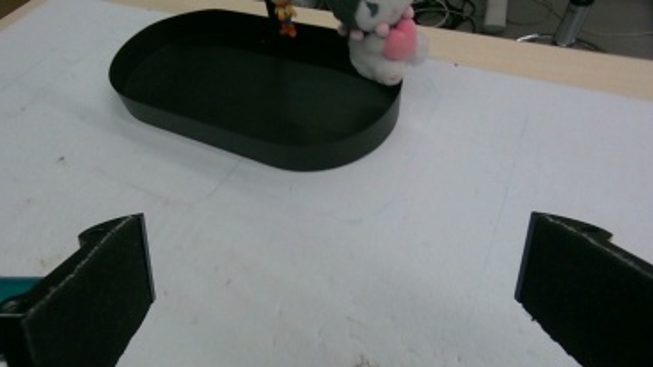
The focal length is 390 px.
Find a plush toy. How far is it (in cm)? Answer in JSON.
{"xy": [387, 45], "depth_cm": 28.1}
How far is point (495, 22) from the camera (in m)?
1.341
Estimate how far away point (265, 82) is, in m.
0.383
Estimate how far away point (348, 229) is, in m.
0.276
